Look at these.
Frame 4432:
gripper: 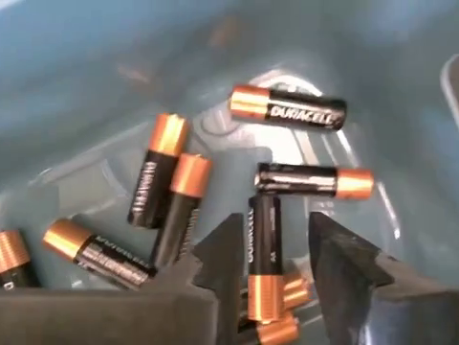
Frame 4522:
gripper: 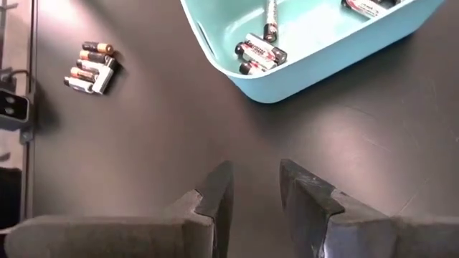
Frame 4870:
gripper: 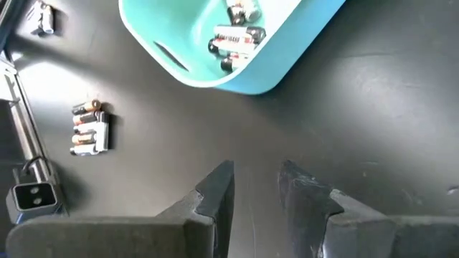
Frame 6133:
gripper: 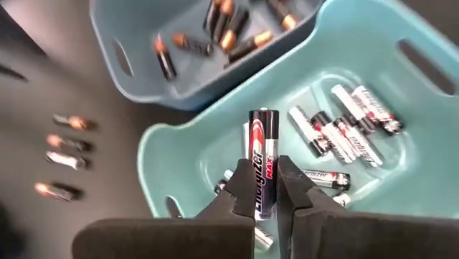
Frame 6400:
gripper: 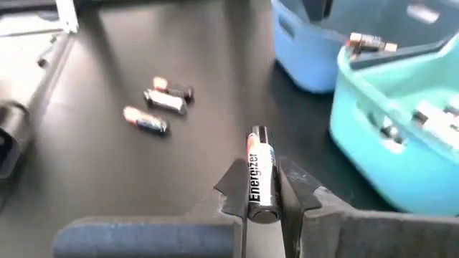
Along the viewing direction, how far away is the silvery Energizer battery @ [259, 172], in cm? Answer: 9.6
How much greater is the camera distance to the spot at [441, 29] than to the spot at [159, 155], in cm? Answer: 5.3
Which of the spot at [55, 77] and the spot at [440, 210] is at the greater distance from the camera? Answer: spot at [55, 77]
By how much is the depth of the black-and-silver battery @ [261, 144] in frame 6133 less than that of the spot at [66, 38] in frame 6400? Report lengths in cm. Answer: 31.0
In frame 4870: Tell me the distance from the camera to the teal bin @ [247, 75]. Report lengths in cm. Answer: 13.7
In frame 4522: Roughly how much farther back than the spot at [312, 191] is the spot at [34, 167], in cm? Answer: 23.8
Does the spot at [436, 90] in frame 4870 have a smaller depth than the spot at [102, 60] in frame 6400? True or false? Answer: true
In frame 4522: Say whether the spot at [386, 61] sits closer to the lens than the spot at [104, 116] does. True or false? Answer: true
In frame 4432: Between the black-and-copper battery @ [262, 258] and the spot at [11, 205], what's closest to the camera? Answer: black-and-copper battery @ [262, 258]
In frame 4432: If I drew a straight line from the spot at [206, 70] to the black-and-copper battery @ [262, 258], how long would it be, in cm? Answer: 7.8
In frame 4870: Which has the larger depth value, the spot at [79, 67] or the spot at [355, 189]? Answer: spot at [79, 67]
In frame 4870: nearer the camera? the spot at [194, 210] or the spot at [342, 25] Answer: spot at [194, 210]
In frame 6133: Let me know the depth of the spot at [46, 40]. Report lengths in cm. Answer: 36.5
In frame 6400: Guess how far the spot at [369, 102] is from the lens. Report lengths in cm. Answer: 15.7
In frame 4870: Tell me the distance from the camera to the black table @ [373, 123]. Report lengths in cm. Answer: 16.4
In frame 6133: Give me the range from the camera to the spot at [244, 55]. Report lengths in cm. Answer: 24.3
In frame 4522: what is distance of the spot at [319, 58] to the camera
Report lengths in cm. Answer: 16.6
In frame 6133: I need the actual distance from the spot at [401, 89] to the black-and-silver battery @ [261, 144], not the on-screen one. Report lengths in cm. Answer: 14.3
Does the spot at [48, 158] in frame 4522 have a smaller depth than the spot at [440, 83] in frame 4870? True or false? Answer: false
